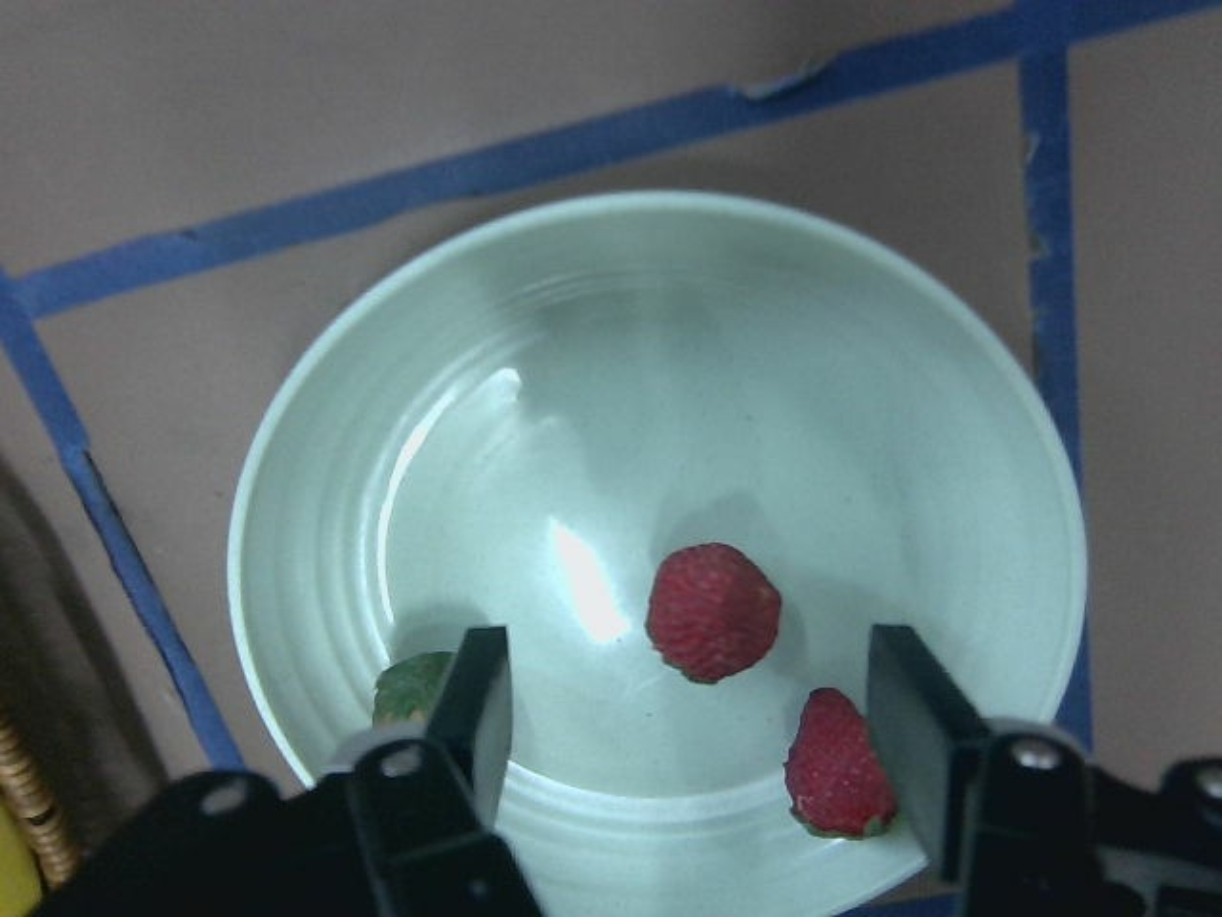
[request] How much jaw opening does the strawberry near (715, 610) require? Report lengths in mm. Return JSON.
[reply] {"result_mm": 34}
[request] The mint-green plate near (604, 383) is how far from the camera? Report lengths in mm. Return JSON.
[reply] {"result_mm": 204}
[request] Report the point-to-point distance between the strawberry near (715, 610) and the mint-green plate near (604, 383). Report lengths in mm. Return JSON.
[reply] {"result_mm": 60}
